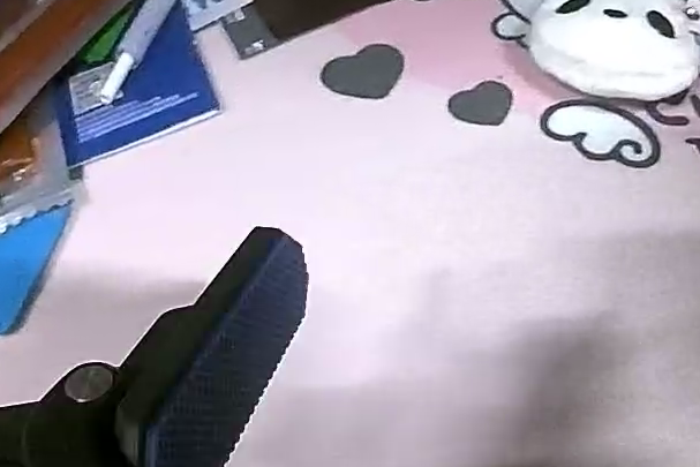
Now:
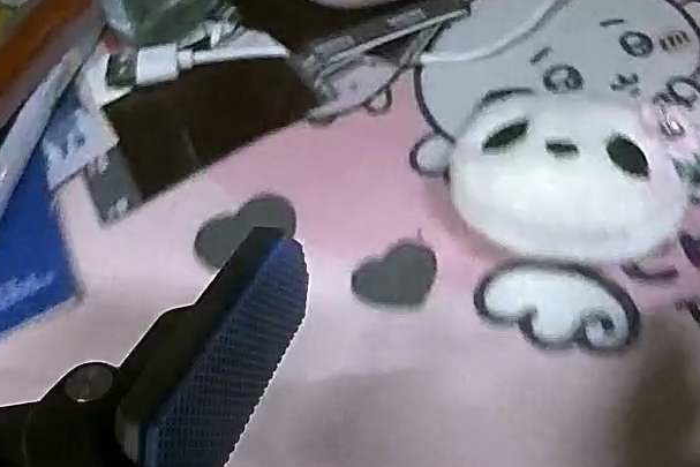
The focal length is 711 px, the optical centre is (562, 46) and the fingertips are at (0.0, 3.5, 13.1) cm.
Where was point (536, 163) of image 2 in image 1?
[596, 23]
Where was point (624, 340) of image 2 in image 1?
[648, 159]
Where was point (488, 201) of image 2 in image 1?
[559, 47]
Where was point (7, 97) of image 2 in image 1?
out of view
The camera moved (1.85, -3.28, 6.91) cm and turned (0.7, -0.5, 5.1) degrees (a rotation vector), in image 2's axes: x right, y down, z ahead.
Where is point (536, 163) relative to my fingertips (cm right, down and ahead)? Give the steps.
Match in image 1: (596, 23)
Lens distortion: small
With the camera's turn undone = (596, 23) rotated by (-0.7, 0.5, -5.1) degrees = (600, 28)
Disparity in y = 28 − 163 = -135 px
Pixels from centre = 28 − 46 = -18 px
Depth = (focal length × move down − pixels from centre × move ahead) / disparity = (711 × (-3.28) − (-18) × 6.91) / (-135) = (-2332.08 − (-124.38)) / (-135) = -2207.7 / (-135) = 16.4 cm
Right of the camera = (x − centre x) × depth / focal length = (536 − 562) × 16.4 / 711 = -0.6 cm
Down from the camera = (y − centre y) × depth / focal length = (163 − 46) × 16.4 / 711 = 2.7 cm
From the fingertips = (right, down, depth) − fingertips = (-0.6, 2.7, 16.4) − (0.0, 3.5, 13.1) = (-0.6, -0.8, 3.3) cm
Would closing now pinch that exact spot? no
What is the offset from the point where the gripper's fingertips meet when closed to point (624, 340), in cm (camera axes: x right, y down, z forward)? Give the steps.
Match in image 1: (648, 159)
Lens distortion: too large to triangulate
Depth by eye ≈ 15.9 cm
Right of the camera ≈ 1.5 cm
Down from the camera ≈ 7.0 cm
From the fingertips = (right, down, depth) − fingertips = (1.5, 7.0, 15.9) − (0.0, 3.5, 13.1) = (1.5, 3.5, 2.8) cm
Would closing now pinch that exact spot? no
